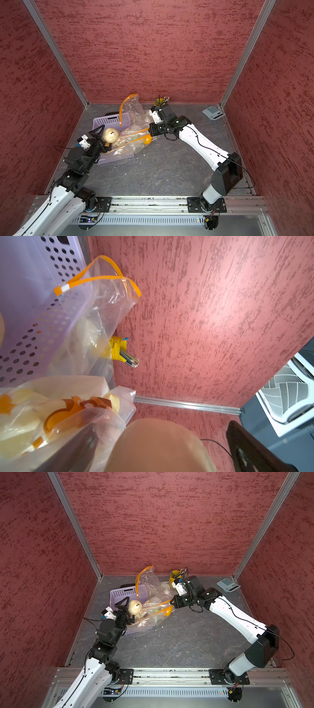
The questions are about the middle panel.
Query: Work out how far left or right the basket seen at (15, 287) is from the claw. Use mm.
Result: 254 mm to the left
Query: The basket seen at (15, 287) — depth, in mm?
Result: 230 mm
